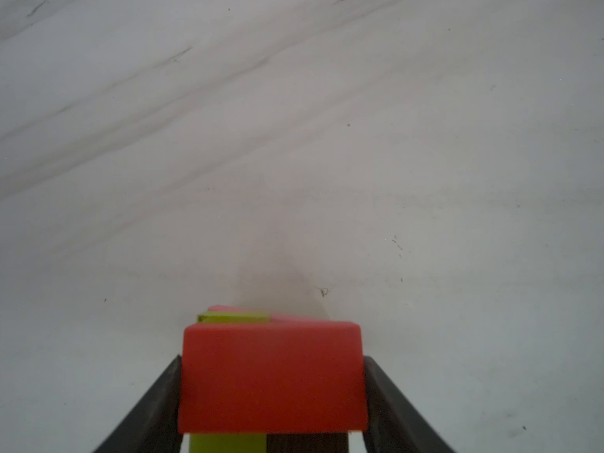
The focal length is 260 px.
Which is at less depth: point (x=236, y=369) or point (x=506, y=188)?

point (x=236, y=369)

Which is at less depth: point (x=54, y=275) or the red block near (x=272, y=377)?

red block near (x=272, y=377)

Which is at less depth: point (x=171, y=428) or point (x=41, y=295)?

point (x=171, y=428)

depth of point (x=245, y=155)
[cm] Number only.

17

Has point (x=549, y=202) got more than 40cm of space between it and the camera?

Nope.

